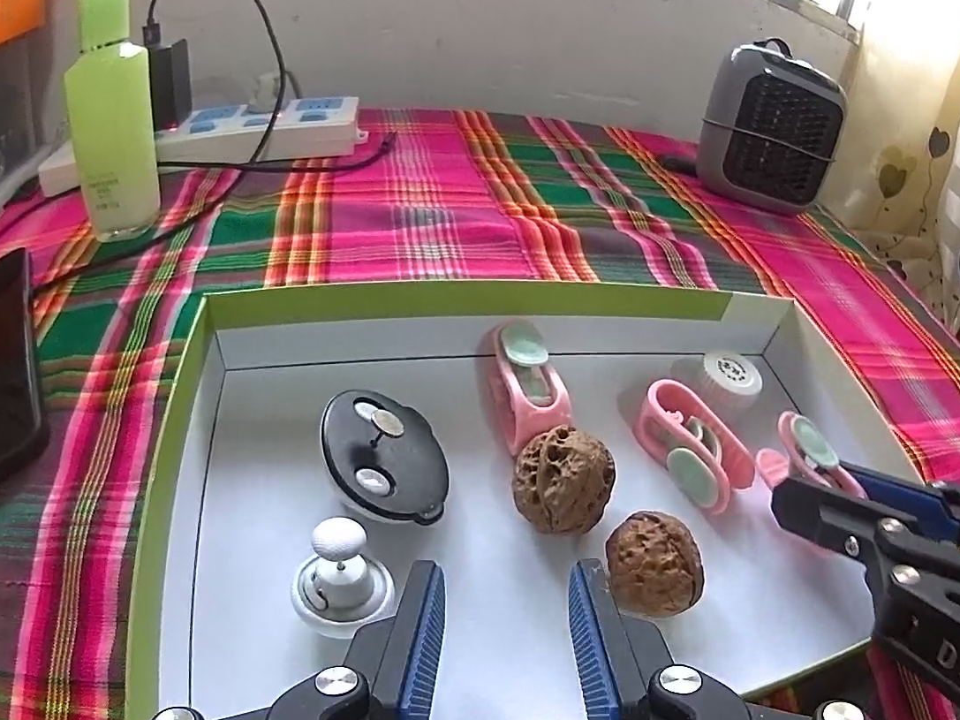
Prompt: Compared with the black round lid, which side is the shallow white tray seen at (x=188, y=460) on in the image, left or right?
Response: left

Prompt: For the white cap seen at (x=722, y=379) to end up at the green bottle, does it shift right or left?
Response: left

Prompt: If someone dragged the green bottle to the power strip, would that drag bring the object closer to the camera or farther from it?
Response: farther

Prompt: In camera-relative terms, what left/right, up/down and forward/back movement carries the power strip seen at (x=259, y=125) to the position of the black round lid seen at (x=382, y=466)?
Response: right: 5.2 in / down: 8.6 in / back: 5.9 in

